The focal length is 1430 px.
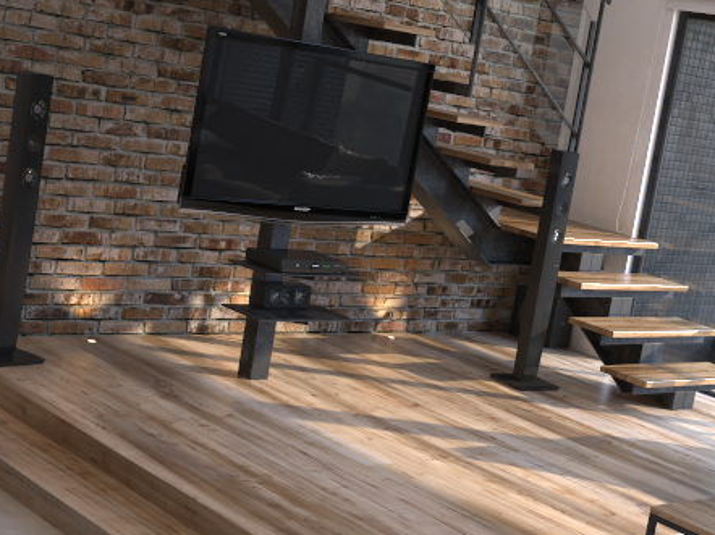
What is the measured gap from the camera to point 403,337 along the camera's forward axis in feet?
26.2

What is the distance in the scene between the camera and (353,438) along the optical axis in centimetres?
578

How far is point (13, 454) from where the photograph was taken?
530 cm

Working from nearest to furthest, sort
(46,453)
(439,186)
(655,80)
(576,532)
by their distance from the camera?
(576,532) → (46,453) → (439,186) → (655,80)

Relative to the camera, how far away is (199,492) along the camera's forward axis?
16.0 ft

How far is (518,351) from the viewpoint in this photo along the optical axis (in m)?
7.22

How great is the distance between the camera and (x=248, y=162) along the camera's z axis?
6062mm

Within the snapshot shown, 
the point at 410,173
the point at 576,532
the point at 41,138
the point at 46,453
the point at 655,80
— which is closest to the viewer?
the point at 576,532

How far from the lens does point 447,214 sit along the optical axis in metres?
7.37

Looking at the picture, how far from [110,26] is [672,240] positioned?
328 cm

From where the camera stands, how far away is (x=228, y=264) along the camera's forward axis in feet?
23.9

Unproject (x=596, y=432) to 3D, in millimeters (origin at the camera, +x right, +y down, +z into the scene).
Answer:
(1089, 755, 6479)

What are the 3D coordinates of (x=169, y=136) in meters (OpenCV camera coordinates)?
(-0.88, -0.62, 6.91)

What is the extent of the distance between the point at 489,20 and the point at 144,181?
1781 millimetres

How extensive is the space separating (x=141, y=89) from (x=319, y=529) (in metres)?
2.81

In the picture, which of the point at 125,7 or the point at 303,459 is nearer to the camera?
the point at 303,459

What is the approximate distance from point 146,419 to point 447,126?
2350mm

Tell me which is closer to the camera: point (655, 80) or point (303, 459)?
point (303, 459)

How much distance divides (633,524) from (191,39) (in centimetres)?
317

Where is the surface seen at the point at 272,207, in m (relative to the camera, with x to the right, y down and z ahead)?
(-0.35, -0.25, 6.19)

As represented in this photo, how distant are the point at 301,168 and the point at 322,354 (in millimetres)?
1314

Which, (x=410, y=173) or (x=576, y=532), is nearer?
(x=576, y=532)

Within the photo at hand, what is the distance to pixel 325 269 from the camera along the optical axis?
625 centimetres
